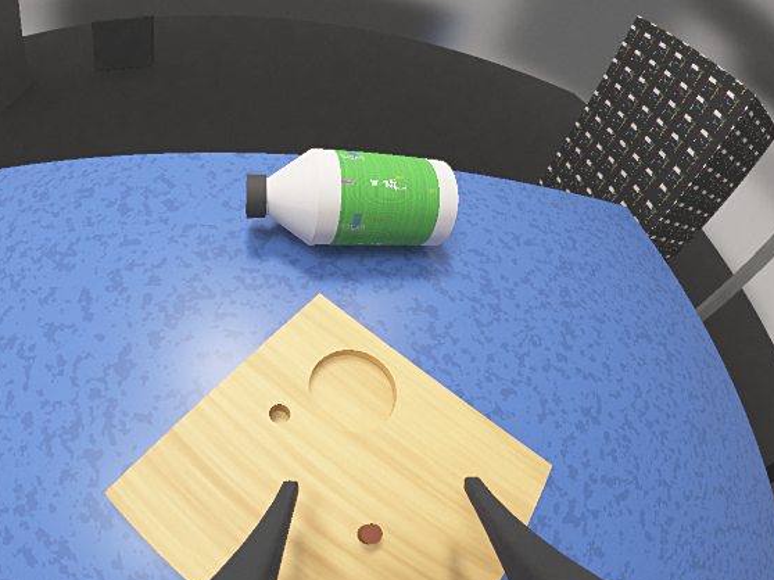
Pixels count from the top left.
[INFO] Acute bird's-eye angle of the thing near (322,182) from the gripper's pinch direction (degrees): 12
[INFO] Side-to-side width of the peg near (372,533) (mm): 10
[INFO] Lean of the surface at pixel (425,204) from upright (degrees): 36
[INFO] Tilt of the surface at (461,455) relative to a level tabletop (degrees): 0
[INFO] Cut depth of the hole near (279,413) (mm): 11
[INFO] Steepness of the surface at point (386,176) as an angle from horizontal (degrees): 23
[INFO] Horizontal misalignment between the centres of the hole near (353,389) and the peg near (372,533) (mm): 78
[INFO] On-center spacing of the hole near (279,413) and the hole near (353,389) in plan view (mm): 42
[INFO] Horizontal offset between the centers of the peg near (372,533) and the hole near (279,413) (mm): 74
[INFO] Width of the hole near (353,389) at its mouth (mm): 49
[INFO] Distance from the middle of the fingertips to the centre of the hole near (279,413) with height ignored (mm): 59
